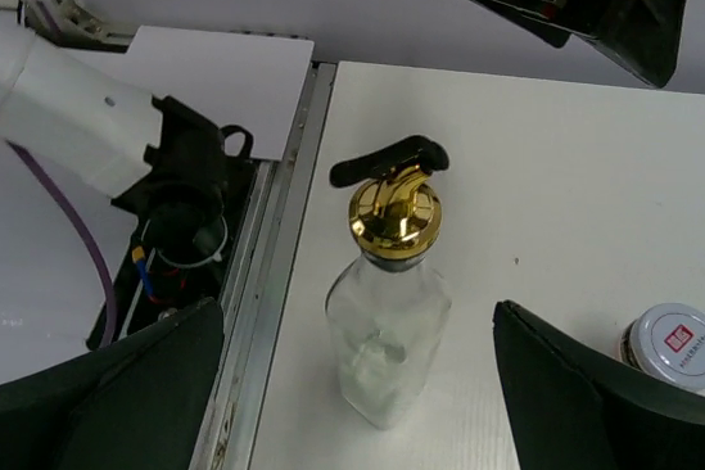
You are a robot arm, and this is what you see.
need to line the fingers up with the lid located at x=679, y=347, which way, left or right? Right, as far as I can tell.
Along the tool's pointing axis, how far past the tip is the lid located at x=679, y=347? Looks like 0.084 metres.
